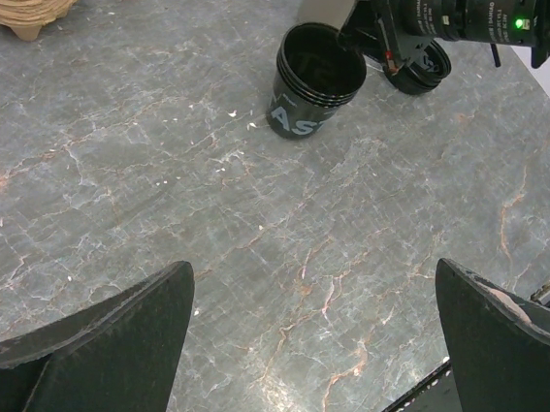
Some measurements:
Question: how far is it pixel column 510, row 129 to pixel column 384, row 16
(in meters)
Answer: I'd say 0.432 m.

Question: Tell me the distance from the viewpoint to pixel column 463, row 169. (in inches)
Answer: I'd say 22.3 in.

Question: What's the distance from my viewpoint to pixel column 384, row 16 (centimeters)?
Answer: About 32.7 cm from the camera.

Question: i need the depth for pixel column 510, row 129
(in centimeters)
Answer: Its depth is about 64.3 cm.

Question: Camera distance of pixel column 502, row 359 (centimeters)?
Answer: 8.9 cm.

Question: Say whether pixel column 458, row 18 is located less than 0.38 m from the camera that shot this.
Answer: Yep.

